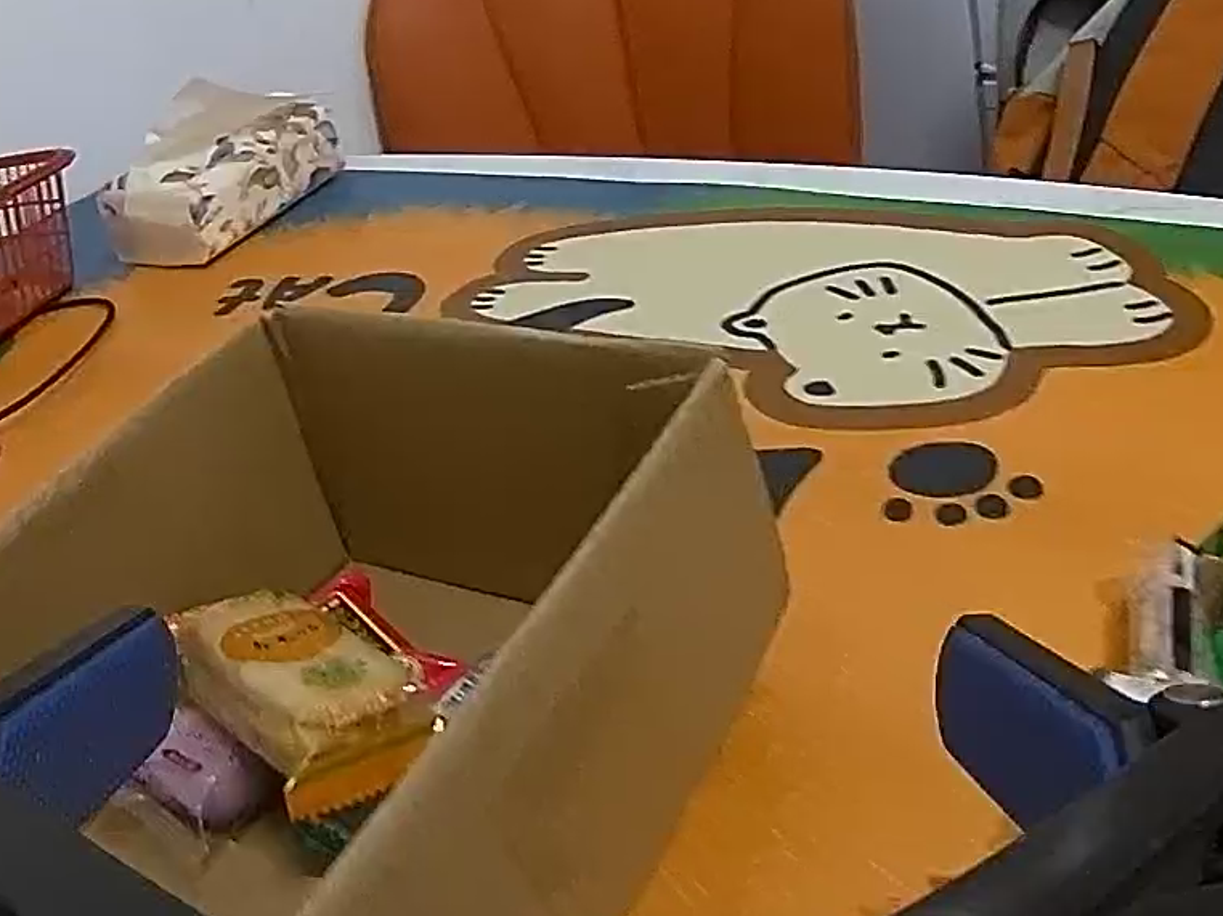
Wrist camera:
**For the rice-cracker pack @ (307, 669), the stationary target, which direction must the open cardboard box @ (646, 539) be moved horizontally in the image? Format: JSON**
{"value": "left"}

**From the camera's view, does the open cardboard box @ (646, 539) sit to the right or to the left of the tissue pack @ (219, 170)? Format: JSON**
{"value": "right"}

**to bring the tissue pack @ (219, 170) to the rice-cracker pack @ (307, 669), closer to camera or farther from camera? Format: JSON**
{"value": "closer"}

